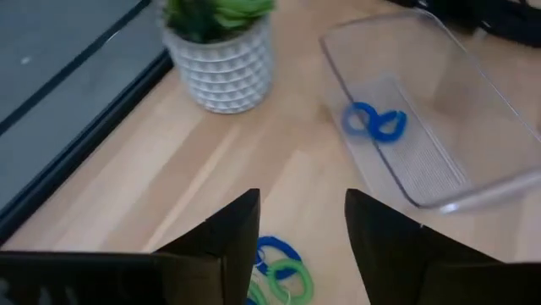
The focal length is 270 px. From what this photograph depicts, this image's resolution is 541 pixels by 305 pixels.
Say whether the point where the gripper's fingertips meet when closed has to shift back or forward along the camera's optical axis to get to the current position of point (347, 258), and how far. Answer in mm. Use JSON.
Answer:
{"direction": "forward", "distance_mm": 198}

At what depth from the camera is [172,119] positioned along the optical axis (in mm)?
395

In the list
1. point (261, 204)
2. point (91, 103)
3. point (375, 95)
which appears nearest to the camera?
point (261, 204)

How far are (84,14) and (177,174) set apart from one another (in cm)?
210.4

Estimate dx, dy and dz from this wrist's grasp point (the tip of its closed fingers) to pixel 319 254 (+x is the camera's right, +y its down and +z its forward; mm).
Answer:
(42, 93, 201)

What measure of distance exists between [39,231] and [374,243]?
399 mm

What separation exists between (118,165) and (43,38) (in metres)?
2.005

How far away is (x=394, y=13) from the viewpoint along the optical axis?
495 mm

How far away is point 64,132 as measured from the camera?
141.5cm

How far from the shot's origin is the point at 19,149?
1375 mm

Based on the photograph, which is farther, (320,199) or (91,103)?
(91,103)

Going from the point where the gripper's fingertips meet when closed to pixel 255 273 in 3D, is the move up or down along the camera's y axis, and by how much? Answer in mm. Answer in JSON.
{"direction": "down", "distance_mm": 110}

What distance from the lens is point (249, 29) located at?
29.9 centimetres

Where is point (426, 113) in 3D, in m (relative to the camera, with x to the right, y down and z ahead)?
(0.224, -0.060, 0.396)

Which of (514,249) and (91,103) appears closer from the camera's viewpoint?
(514,249)

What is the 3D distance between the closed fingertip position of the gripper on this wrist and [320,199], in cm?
23.8

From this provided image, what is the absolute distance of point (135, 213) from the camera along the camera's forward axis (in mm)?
333

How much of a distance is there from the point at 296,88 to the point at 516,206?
0.324 m

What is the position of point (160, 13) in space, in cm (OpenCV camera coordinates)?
(-12.8, -16.0, 30.8)

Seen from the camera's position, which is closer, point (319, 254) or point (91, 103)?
point (319, 254)

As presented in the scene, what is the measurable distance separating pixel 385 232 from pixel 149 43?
1.962 meters

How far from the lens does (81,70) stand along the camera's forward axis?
5.268 ft

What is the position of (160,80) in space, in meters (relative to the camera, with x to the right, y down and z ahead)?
(-0.176, -0.116, 0.426)

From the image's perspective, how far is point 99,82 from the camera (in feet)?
5.135

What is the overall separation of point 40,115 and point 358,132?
5.773 ft

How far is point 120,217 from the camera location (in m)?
0.331

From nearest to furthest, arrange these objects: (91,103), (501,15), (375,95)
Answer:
(375,95) < (501,15) < (91,103)
